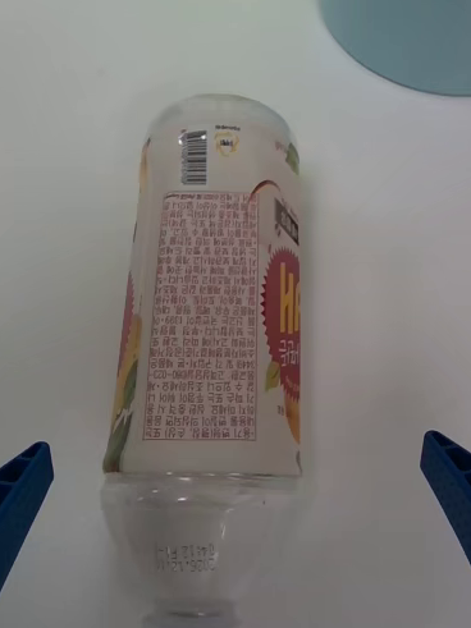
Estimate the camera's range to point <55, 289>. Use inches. 9.4 inches
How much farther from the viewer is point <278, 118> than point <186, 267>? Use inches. 1.2 inches
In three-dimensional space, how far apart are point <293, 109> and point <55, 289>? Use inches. 6.2 inches
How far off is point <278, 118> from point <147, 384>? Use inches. 4.6 inches
